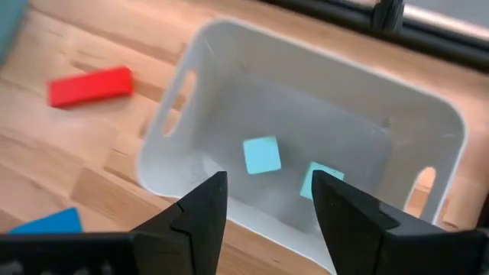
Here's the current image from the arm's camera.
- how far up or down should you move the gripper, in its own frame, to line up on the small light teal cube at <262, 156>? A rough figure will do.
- Down: 4 centimeters.
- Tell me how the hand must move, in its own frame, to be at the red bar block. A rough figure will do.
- Left: 17 centimeters; up: 2 centimeters; forward: 17 centimeters.
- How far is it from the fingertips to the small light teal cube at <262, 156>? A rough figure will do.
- ~11 centimeters.
